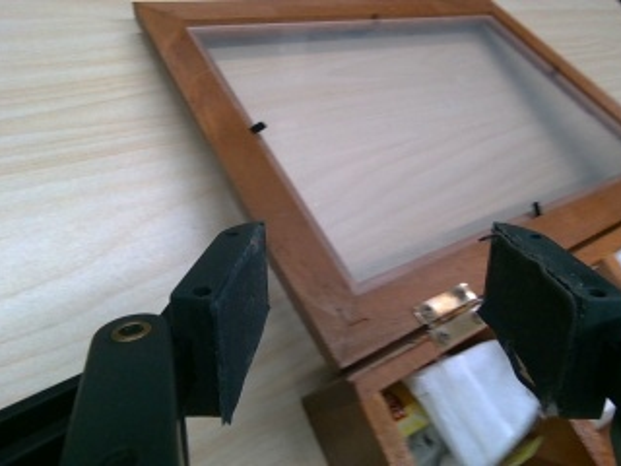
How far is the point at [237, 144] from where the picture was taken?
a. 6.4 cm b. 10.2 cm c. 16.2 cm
c
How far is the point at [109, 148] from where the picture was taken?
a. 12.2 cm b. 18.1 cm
b
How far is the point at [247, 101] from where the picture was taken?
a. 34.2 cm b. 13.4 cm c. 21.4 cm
c
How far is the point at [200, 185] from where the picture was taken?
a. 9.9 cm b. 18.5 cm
b
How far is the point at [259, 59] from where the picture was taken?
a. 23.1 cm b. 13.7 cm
a
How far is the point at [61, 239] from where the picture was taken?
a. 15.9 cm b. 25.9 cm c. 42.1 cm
a
